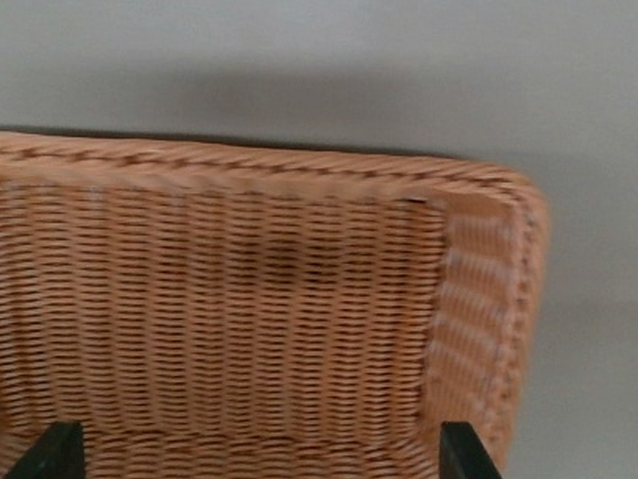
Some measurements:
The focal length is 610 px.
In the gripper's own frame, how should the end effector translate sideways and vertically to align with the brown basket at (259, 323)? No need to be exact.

To center the brown basket at (259, 323) on the tool axis, the gripper moves 15 mm left and 27 mm down.

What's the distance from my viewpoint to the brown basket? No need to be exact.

Seen from the camera, the brown basket lies at a depth of 369 mm.

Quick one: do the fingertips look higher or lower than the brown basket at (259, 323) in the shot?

The fingertips are lower in the shot.

